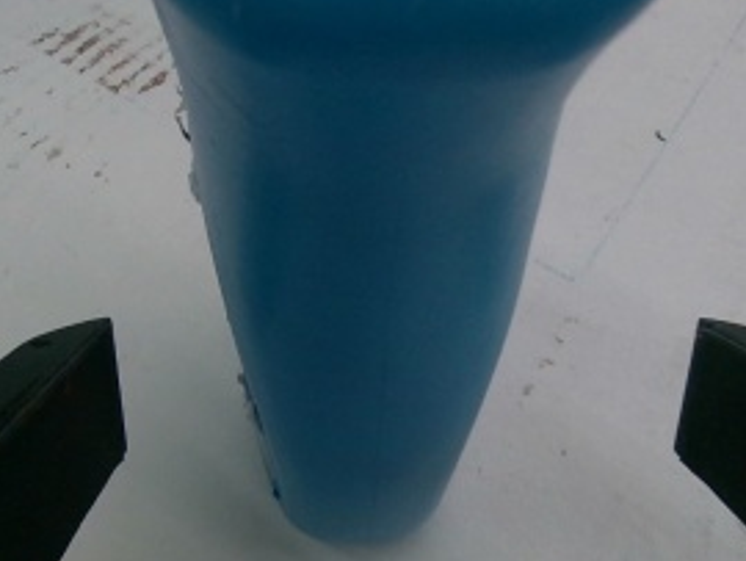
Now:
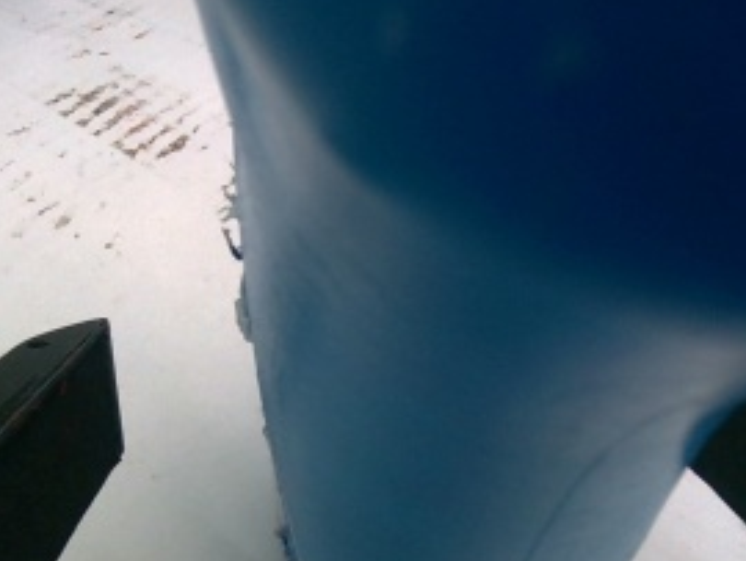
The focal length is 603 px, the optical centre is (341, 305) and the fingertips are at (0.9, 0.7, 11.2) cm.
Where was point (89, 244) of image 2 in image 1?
[80, 173]
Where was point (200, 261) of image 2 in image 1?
[181, 185]
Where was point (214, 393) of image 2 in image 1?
[197, 321]
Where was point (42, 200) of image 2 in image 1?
[34, 134]
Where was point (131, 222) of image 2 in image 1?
[117, 152]
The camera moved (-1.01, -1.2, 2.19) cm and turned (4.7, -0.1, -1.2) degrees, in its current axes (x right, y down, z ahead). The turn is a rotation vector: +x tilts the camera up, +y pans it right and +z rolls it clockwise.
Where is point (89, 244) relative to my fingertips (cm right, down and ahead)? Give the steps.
Same point in image 1: (80, 173)
Lens distortion: small
Corrected for the turn = (80, 173) rotated by (-4.7, 0.1, 1.2) degrees = (87, 219)
Shift in y = 219 - 244 = -25 px
Pixels from centre = 219 - 305 = -86 px
Depth = (focal length * move down - pixels from centre * move ahead) / shift = (603 * (-1.2) - (-86) * 2.19) / (-25) = (-723.6 - (-188.34)) / (-25) = -535.26 / (-25) = 21.4 cm
Right of the camera = (x - centre x) * depth / focal length = (89 - 341) * 21.4 / 603 = -8.9 cm
Down from the camera = (y - centre y) * depth / focal length = (244 - 305) * 21.4 / 603 = -2.2 cm
From the fingertips = (right, down, depth) - fingertips = (-8.9, -2.2, 21.4) - (0.9, 0.7, 11.2) = (-9.8, -2.9, 10.2) cm
Between the fingers? no
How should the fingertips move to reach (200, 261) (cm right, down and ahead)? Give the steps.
Same point in image 1: (181, 185)
Lens distortion: small
Corrected for the turn = (181, 185) rotated by (-4.7, 0.1, 1.2) degrees = (186, 232)
Shift in y = 232 - 261 = -29 px
Pixels from centre = 232 - 305 = -73 px
Depth = (focal length * move down - pixels from centre * move ahead) / shift = (603 * (-1.2) - (-73) * 2.19) / (-29) = (-723.6 - (-159.87)) / (-29) = -563.73 / (-29) = 19.4 cm
Right of the camera = (x - centre x) * depth / focal length = (200 - 341) * 19.4 / 603 = -4.5 cm
Down from the camera = (y - centre y) * depth / focal length = (261 - 305) * 19.4 / 603 = -1.4 cm
From the fingertips = (right, down, depth) - fingertips = (-4.5, -1.4, 19.4) - (0.9, 0.7, 11.2) = (-5.4, -2.1, 8.2) cm
Between the fingers? no
